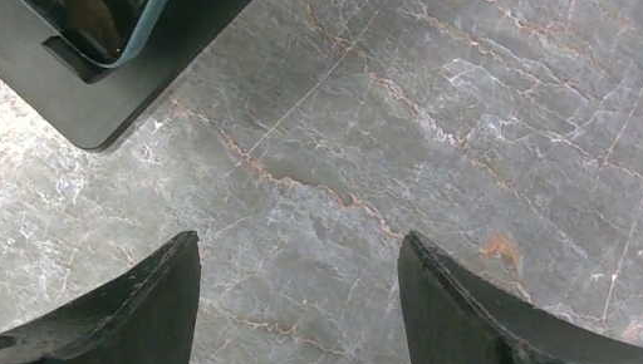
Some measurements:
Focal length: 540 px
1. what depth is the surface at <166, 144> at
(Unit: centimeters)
21.3
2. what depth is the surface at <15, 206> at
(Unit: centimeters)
20.3
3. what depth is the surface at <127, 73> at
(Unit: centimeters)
20.9
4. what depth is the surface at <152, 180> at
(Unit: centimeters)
21.2
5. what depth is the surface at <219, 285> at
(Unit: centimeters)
21.5
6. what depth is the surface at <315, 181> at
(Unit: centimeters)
22.2
